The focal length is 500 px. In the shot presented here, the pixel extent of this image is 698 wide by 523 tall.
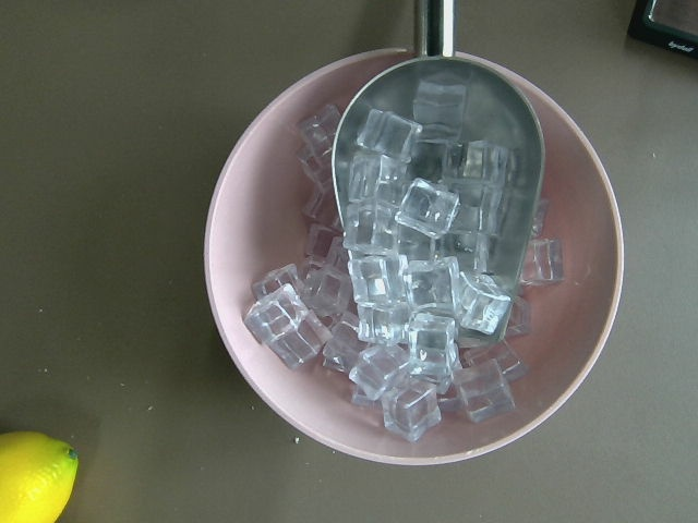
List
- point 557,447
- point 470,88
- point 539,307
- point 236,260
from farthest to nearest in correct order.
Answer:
1. point 557,447
2. point 539,307
3. point 236,260
4. point 470,88

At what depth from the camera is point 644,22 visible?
0.332m

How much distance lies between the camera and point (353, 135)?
0.254 m

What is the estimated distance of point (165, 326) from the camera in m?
0.335

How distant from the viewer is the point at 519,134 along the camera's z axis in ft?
0.768

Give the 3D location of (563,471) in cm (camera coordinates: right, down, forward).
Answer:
(14.0, 13.9, 33.0)

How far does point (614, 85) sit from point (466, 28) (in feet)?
0.355

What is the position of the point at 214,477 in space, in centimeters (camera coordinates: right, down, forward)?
(-8.9, 14.3, 32.9)

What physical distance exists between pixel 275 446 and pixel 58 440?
143 mm

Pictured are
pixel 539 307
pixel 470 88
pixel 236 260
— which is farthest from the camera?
pixel 539 307

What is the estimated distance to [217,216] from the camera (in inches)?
9.57

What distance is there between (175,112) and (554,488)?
0.355 meters

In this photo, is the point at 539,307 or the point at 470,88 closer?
the point at 470,88

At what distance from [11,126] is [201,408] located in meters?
0.230

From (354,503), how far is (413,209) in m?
0.204

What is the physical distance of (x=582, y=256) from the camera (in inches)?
10.44

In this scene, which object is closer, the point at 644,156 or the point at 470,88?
the point at 470,88

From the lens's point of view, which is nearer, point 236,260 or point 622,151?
point 236,260

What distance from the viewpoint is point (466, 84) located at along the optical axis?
0.237 meters

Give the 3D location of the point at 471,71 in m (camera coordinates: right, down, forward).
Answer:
(0.055, -0.086, 0.229)

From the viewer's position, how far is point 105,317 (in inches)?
13.18

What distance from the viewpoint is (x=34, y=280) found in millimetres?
336

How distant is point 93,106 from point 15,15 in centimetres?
8.5
